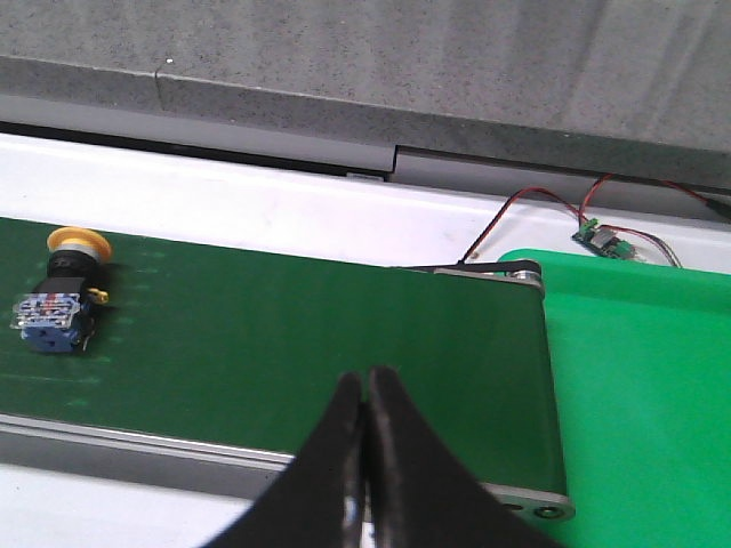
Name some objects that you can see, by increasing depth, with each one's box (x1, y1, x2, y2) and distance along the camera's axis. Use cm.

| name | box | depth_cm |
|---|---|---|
| dark green board | [0, 219, 564, 493] | 34.6 |
| dark green board | [504, 250, 731, 548] | 44.4 |
| small green circuit board | [572, 218, 636, 260] | 52.3 |

